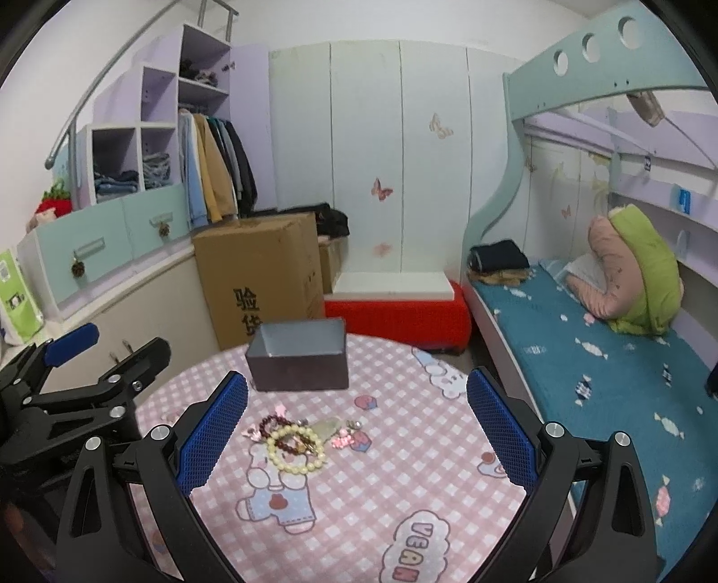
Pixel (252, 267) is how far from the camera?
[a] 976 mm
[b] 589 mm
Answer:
[a] 976 mm
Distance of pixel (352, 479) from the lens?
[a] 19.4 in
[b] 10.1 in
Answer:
[b] 10.1 in
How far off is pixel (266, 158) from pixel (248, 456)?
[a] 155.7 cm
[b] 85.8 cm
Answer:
[a] 155.7 cm
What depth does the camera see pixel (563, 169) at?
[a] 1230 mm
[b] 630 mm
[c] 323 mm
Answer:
[a] 1230 mm
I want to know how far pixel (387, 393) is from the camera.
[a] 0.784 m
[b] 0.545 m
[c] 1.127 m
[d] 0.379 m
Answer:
[d] 0.379 m
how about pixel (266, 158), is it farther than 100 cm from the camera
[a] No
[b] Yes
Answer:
[b] Yes
